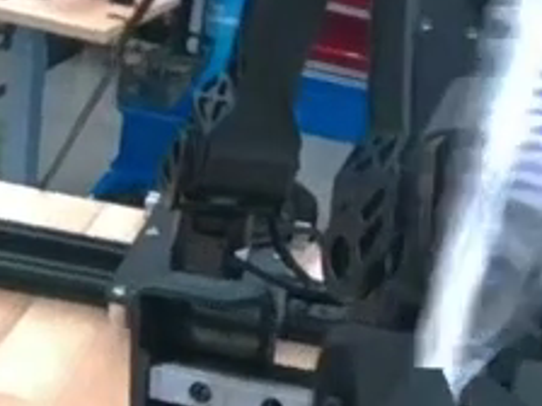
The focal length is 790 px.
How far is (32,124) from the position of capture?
2.26 metres

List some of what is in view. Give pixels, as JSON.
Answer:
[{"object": "clear wrapper", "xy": [523, 141]}]

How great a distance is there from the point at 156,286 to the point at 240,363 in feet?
0.10

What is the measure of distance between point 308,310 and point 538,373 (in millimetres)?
416

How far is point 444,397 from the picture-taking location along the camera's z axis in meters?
0.09

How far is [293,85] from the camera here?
49.8 cm

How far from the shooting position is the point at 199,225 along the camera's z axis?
569mm

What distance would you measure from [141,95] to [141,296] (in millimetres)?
2107

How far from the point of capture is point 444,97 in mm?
319

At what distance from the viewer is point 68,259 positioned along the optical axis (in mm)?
610

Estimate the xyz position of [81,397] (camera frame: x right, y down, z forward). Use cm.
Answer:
(-11.4, 11.9, 48.5)

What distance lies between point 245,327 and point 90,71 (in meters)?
2.95

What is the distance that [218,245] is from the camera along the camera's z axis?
0.57m

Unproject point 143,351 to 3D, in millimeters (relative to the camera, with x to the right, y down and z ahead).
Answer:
(-32, 38, 205)

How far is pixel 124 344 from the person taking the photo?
0.55m
